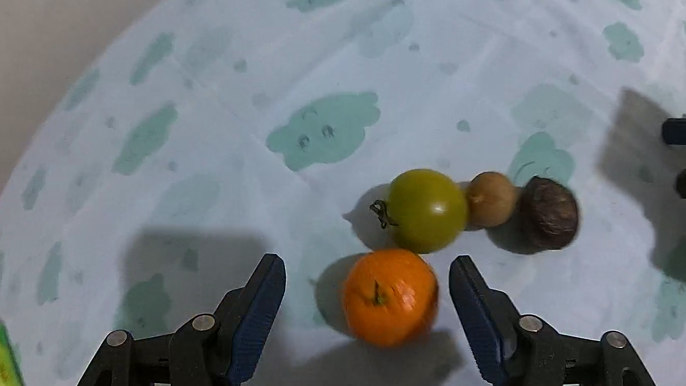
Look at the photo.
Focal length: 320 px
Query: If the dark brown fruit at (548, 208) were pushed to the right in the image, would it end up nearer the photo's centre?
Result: no
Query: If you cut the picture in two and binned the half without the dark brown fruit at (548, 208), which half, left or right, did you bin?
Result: left
